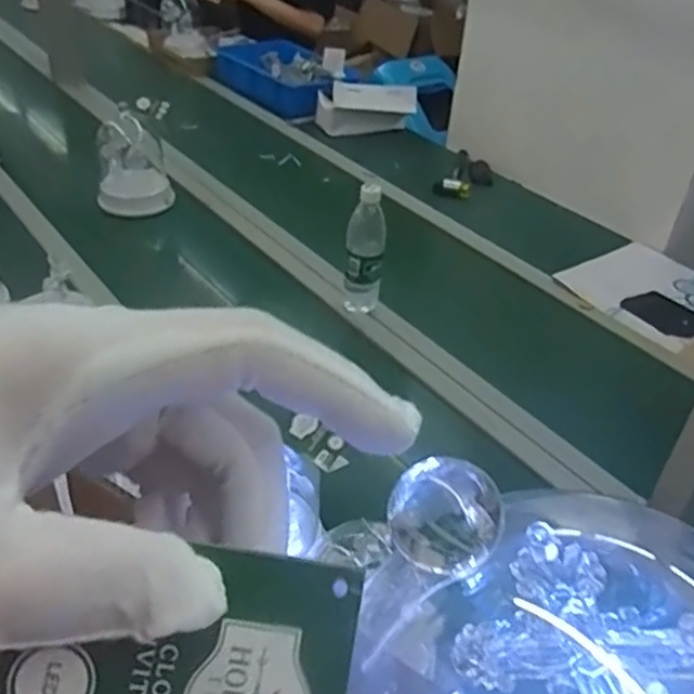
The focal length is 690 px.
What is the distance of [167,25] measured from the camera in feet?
7.288

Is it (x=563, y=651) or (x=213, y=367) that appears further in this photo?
(x=563, y=651)

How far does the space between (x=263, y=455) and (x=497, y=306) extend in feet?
4.150

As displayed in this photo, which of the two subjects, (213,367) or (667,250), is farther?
(667,250)

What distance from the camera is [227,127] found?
1711 mm

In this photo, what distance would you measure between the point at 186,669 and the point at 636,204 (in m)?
1.580

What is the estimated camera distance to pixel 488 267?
56.54 inches

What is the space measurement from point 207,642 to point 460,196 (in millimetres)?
1551

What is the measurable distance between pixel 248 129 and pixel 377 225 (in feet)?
2.333

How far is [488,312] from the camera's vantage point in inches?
54.84

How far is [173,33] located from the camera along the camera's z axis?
2239 mm

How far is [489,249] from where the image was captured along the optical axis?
142.6cm

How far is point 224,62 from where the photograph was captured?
2050 mm

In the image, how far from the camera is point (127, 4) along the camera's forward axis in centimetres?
255.8

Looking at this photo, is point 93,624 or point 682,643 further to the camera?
point 682,643

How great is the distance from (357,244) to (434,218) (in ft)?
1.468

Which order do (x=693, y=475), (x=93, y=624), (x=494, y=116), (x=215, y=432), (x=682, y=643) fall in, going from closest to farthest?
(x=93, y=624) → (x=215, y=432) → (x=682, y=643) → (x=693, y=475) → (x=494, y=116)

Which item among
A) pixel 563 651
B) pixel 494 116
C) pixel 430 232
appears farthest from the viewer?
pixel 494 116

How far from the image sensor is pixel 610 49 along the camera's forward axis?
1.482 metres

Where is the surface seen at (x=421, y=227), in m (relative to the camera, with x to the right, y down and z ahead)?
(0.169, -0.268, 1.550)

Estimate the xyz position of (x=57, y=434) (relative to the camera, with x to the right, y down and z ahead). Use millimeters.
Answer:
(-59, 18, 141)

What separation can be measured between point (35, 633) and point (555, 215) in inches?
62.52

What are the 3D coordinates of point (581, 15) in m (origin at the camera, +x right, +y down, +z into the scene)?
(0.508, -0.715, 1.483)
